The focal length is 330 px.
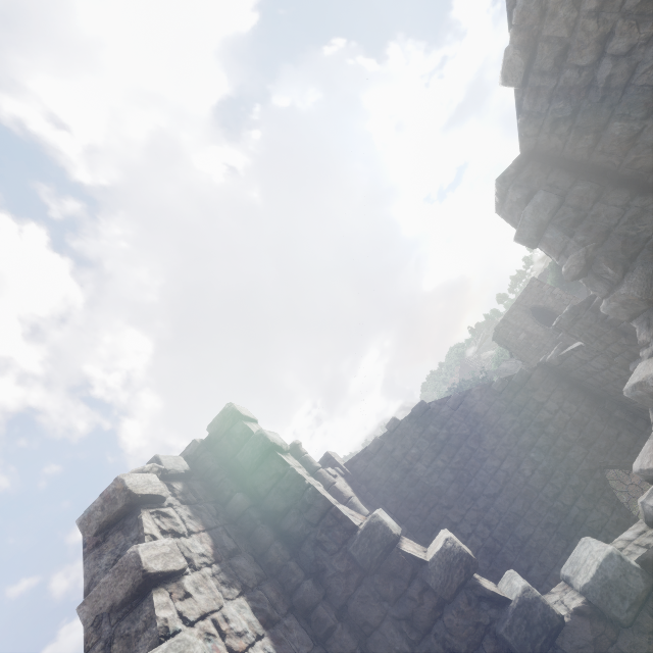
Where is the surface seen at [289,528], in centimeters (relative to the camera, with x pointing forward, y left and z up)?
(523, 60, -323)

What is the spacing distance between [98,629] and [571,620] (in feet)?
16.9

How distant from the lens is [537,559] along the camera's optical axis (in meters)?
11.1

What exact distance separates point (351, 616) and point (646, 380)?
17.6ft

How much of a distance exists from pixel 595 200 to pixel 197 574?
8.42 metres

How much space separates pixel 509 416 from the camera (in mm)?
12984

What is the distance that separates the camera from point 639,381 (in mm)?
4895

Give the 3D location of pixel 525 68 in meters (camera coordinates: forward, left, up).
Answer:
(5.43, -3.31, 4.28)

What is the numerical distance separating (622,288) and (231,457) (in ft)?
23.5

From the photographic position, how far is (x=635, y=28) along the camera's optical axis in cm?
430

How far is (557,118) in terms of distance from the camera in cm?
576

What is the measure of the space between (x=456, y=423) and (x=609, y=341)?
6242 mm

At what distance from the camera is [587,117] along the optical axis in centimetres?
545

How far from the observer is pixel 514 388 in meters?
13.4

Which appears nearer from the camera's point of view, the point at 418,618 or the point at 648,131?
the point at 418,618

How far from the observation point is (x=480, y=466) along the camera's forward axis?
41.3 feet

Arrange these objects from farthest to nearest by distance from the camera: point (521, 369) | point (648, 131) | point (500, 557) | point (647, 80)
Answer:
point (521, 369), point (500, 557), point (648, 131), point (647, 80)

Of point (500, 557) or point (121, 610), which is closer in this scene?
point (121, 610)

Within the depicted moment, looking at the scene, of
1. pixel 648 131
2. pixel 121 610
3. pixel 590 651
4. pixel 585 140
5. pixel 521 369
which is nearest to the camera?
pixel 121 610

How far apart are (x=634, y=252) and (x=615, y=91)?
8.10 ft

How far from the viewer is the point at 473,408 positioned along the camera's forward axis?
531 inches

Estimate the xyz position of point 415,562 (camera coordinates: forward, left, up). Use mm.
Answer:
(4551, -1244, -3292)
